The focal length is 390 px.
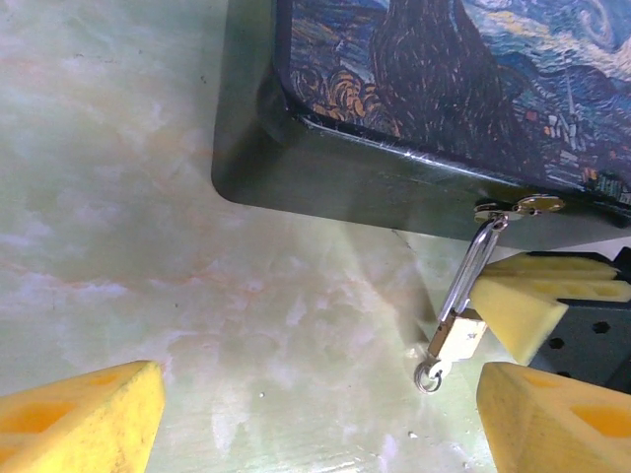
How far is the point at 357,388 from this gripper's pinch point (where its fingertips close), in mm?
109

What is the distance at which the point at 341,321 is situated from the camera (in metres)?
0.20

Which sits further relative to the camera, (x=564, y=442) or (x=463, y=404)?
(x=463, y=404)

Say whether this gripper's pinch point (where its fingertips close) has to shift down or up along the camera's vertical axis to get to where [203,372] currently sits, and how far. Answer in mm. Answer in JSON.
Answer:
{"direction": "down", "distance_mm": 28}

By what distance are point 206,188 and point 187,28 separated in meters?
0.08

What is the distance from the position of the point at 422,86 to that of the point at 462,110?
0.02 meters

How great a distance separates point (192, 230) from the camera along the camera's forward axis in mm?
171

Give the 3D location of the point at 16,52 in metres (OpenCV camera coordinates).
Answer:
(-0.119, -0.073, 0.153)

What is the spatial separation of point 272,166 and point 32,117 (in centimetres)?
9.9

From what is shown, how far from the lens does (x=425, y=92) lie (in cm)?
13.0

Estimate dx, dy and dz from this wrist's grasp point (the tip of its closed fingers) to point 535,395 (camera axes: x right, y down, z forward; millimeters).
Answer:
(40, 0, -23)

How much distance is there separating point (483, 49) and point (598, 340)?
126mm

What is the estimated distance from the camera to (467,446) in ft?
0.71

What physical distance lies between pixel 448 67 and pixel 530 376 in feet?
0.35

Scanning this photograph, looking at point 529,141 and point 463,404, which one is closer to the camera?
point 529,141

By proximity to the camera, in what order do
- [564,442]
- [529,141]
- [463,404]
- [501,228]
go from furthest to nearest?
[463,404]
[501,228]
[529,141]
[564,442]

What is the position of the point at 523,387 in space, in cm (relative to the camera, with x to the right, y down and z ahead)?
(4.1, 3.0, 7.5)

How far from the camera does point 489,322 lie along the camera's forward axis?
0.18m

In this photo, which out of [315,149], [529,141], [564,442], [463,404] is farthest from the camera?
[463,404]

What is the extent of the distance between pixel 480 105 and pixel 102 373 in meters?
0.14

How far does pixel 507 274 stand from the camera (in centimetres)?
18.8

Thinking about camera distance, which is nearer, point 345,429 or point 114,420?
point 114,420

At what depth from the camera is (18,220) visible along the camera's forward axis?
14.3 centimetres

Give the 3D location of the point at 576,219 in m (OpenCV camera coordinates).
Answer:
(0.123, -0.008, 0.181)

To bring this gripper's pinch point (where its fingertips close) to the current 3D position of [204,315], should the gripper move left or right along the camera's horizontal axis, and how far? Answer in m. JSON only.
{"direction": "left", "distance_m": 0.049}

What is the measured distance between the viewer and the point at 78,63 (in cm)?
16.3

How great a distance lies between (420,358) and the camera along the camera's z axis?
0.698ft
